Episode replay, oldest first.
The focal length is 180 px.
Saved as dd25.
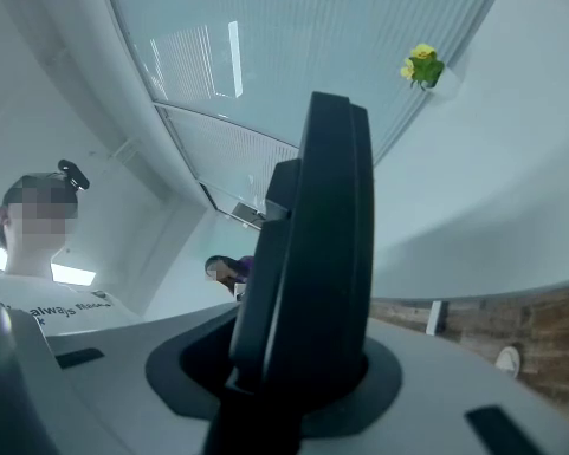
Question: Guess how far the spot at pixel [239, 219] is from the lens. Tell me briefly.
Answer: Maybe 2.715 meters.

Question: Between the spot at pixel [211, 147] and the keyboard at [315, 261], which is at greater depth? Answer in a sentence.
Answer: The spot at pixel [211, 147] is more distant.

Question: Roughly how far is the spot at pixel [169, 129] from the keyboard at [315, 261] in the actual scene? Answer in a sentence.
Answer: The distance is about 1.693 meters.

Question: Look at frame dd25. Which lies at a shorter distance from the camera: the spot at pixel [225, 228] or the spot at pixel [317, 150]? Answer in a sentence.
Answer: Pretty sure it's the spot at pixel [317, 150].

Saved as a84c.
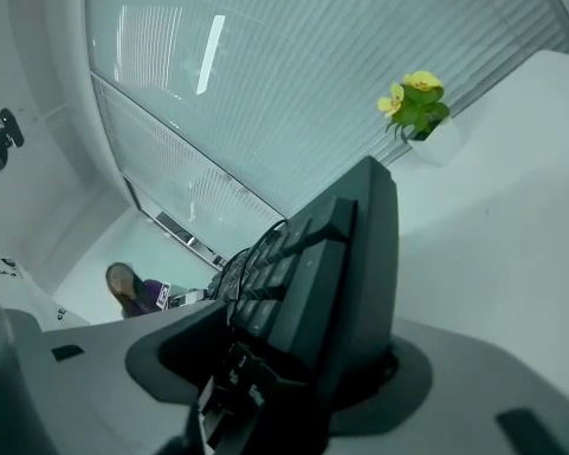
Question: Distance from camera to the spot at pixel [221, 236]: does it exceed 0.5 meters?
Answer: yes

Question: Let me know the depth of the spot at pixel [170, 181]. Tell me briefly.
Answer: Roughly 0.961 meters.

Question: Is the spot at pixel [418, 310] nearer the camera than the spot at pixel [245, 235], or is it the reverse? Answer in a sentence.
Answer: I'd say the spot at pixel [418, 310].

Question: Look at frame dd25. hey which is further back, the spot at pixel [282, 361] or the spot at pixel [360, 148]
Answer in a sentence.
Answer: The spot at pixel [360, 148] is farther.

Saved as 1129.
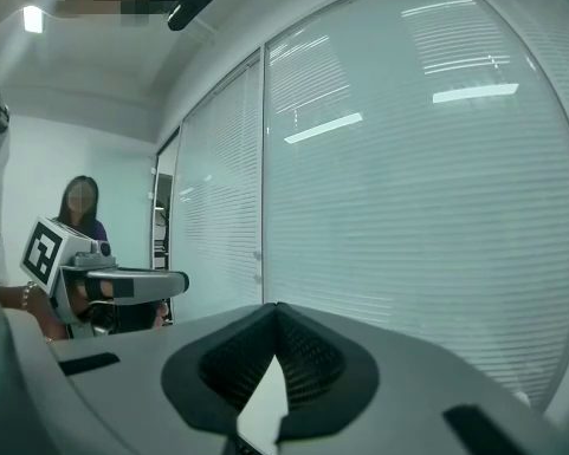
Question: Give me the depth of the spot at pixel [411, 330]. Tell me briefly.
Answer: Close to 0.378 meters.

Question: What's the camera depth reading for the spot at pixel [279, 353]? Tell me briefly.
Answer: Somewhere near 0.098 meters.

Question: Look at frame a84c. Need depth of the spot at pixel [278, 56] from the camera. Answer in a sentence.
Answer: It's about 0.310 meters away.

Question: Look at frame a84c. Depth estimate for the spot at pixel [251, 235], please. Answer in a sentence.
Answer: It's 0.995 meters away.

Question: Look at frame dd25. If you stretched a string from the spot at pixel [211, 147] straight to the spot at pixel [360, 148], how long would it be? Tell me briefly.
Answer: Around 1.390 meters, point to point.

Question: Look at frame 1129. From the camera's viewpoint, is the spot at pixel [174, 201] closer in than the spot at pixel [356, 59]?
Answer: no

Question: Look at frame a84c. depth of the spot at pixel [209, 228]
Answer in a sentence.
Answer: The depth is 1.200 meters.

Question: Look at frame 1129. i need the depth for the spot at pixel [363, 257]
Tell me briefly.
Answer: Somewhere near 0.476 meters.

